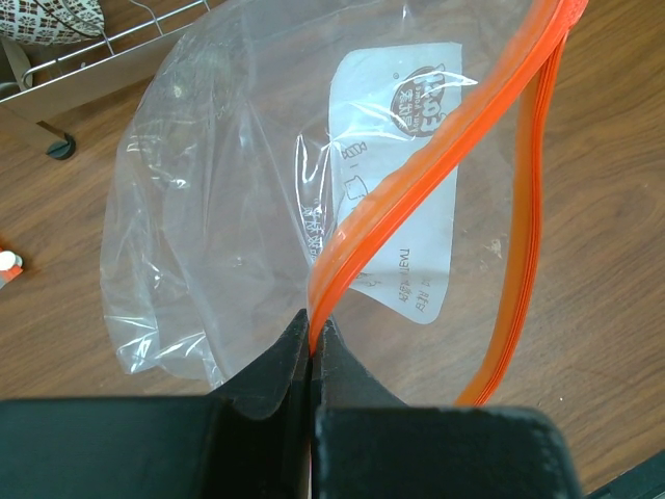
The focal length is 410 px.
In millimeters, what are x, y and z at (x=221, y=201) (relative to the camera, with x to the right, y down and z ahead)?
(-92, -41, 319)

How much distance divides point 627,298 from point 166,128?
38.6cm

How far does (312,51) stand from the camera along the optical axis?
309mm

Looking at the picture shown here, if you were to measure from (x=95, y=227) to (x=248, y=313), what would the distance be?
5.67 inches

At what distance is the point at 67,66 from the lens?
1.011 feet

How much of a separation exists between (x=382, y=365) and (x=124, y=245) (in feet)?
0.734

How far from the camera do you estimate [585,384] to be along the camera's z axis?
31.1cm

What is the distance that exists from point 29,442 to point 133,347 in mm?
317

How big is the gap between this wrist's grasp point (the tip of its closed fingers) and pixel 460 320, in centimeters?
19.8

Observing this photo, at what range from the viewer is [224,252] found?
0.317 metres

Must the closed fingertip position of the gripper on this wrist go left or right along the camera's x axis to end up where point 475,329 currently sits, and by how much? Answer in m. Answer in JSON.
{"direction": "right", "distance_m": 0.114}

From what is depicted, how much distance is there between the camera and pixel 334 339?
0.369 feet

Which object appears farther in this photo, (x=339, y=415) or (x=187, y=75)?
(x=187, y=75)

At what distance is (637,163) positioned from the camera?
32.5 centimetres

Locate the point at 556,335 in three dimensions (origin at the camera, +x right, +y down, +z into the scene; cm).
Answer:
(17.0, 6.4, 31.4)

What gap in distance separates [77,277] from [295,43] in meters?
0.251

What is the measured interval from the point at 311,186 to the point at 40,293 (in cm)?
23.2

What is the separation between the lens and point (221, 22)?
0.969 ft

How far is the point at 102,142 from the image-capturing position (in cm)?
32.8

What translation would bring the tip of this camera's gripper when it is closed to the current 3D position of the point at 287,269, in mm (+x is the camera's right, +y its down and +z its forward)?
(-31, -12, 160)

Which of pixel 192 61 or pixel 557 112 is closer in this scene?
pixel 192 61

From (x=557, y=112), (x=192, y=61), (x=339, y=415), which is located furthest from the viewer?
(x=557, y=112)

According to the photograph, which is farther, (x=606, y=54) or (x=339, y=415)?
(x=606, y=54)

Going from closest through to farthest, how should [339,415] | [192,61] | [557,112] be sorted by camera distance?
[339,415], [192,61], [557,112]

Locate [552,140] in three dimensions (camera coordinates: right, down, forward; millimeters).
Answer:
(173, -91, 327)

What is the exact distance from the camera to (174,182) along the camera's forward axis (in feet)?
1.044

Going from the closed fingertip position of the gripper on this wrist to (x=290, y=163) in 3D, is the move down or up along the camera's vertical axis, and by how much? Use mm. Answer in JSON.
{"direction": "up", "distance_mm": 94}
